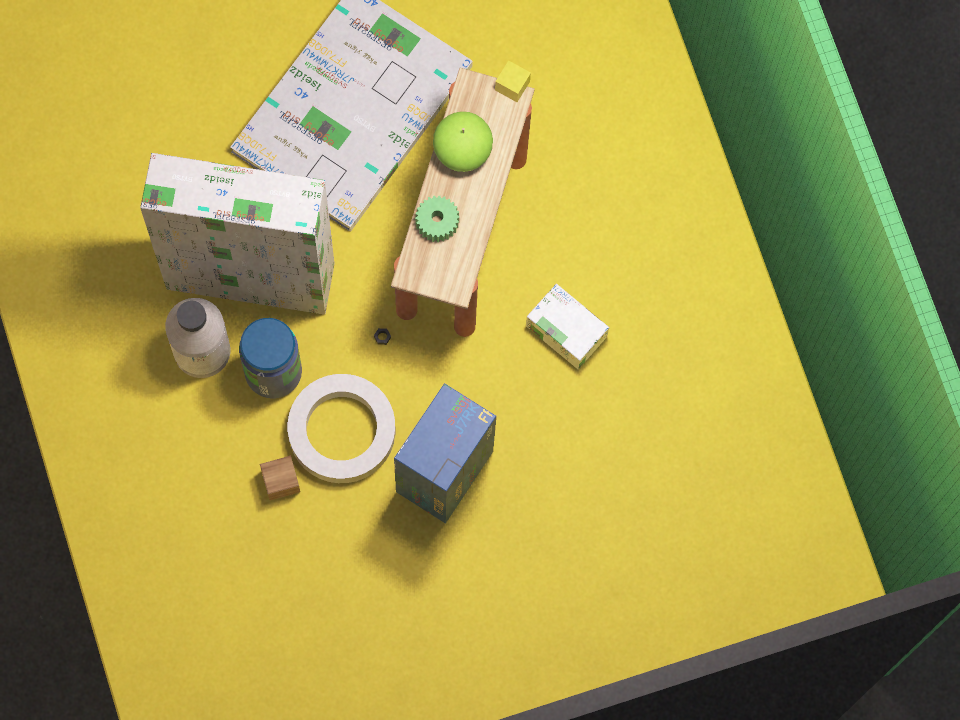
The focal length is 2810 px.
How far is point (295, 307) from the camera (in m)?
3.045
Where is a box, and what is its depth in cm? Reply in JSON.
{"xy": [567, 326], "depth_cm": 301.5}
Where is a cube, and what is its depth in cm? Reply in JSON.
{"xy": [280, 478], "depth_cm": 297.3}
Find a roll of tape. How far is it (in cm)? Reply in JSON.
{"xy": [323, 394], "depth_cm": 300.7}
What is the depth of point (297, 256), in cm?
285.7
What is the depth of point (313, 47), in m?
3.115
